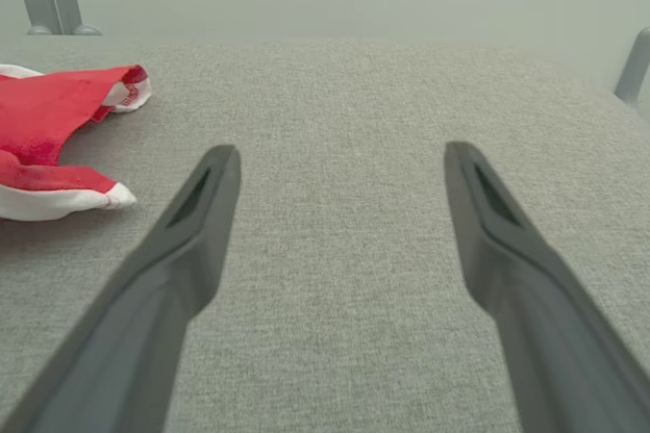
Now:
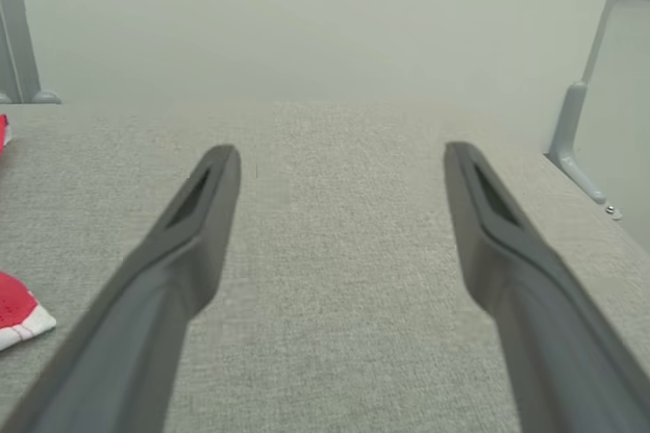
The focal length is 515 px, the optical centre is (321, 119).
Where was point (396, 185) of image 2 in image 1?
[469, 132]
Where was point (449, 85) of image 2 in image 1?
[508, 28]
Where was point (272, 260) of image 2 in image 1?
[335, 210]
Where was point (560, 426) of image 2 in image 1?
on the gripper
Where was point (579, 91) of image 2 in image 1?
out of view
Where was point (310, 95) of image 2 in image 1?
[359, 35]
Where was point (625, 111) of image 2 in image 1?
out of view
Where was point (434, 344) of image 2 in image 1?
hidden
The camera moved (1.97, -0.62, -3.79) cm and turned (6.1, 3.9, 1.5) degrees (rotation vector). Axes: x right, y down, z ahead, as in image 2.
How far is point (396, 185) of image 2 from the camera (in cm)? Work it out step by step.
Match in image 1: (469, 132)
Lens distortion: small
Without the rotation = (469, 132) rotated by (-6.1, -3.9, -1.5) degrees = (434, 183)
Disparity in x = 434 - 396 = 38 px
Pixels from centre = 434 - 321 = 113 px
Depth = (focal length × move right - pixels from centre × move ahead) / disparity = (515 × 1.97 - 113 × (-3.79)) / 38 = (1014.55 - (-428.27)) / 38 = 1442.82 / 38 = 38.0 cm
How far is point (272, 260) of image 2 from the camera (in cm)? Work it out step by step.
Match in image 1: (335, 210)
Lens distortion: small
Without the rotation = (335, 210) rotated by (-6.1, -3.9, -1.5) degrees = (303, 268)
Disparity in x = 303 - 272 = 31 px
Pixels from centre = 303 - 321 = -18 px
Depth = (focal length × move right - pixels from centre × move ahead) / disparity = (515 × 1.97 - (-18) × (-3.79)) / 31 = (1014.55 - 68.22) / 31 = 946.33 / 31 = 30.5 cm
